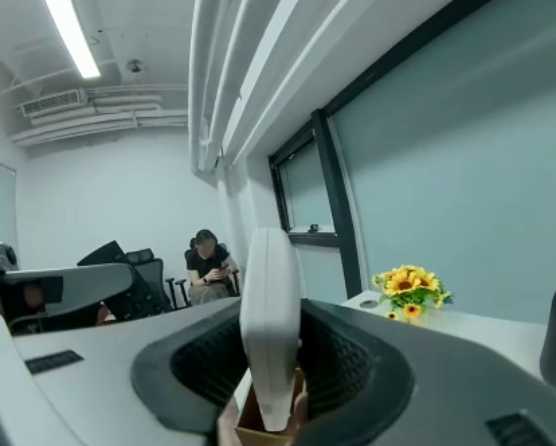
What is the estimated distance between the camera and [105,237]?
2336 mm

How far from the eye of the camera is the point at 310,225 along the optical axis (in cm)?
172.5

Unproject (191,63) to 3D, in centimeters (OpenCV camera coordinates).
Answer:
(-46.8, -83.7, 84.8)

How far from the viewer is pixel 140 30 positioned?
4.323 ft

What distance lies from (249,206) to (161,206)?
55.03 inches

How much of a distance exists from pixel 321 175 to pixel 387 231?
0.656 meters

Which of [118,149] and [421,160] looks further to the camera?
[118,149]

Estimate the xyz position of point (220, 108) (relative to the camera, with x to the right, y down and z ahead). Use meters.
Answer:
(-0.418, -0.825, 1.310)

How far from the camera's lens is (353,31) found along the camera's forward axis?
561mm

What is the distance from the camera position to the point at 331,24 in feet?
2.010

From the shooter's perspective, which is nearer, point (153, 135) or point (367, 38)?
point (367, 38)

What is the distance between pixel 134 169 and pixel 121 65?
1.410 meters

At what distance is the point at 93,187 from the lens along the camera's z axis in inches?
89.38

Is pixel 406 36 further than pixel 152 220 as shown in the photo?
No

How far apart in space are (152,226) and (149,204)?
304 mm

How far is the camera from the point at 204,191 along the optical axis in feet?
9.458

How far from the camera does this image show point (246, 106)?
1415 millimetres
